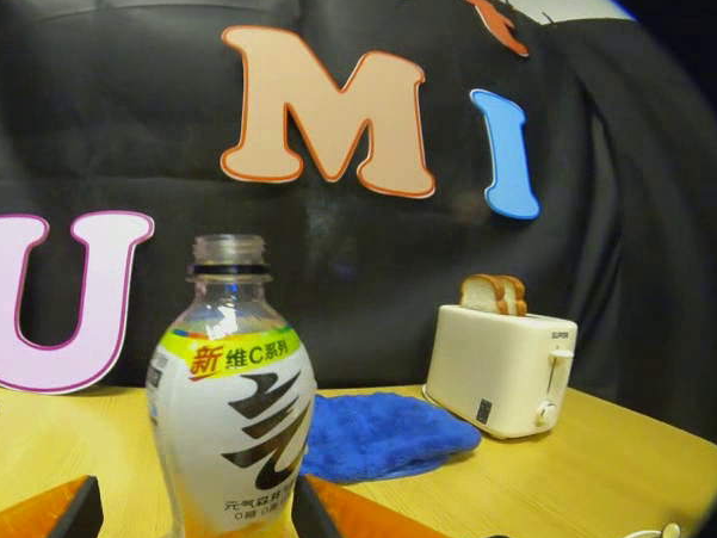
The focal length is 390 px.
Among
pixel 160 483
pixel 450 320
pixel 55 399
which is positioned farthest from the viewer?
pixel 450 320

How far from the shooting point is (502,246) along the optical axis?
0.678 metres

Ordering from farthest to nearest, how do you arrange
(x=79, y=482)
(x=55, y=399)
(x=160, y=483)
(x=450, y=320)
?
(x=450, y=320) → (x=55, y=399) → (x=160, y=483) → (x=79, y=482)

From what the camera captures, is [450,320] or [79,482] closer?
[79,482]

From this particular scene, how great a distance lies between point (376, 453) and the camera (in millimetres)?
299

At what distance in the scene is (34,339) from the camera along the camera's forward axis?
0.364 meters

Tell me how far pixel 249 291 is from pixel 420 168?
529 mm

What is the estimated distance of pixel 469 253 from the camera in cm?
63.7

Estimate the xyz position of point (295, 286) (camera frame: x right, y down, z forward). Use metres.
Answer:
(-0.085, 0.027, 0.510)

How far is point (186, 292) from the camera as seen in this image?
1.481 feet

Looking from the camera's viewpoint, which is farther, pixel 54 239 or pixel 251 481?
pixel 54 239

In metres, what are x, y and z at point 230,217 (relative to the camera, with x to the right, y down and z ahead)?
(-0.161, -0.078, 0.471)

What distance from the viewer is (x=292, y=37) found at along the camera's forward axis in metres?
0.499

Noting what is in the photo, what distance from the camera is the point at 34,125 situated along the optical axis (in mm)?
352

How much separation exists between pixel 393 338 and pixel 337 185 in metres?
0.265

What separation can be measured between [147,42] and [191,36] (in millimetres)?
67

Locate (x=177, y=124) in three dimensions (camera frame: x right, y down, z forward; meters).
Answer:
(-0.219, -0.230, 0.440)

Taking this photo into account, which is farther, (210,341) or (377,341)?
(377,341)

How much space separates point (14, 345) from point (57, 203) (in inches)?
9.08

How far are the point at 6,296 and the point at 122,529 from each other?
39.7 centimetres

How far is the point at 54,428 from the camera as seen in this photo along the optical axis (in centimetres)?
25.2

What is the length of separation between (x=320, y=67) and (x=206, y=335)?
0.561 meters

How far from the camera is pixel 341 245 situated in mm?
533
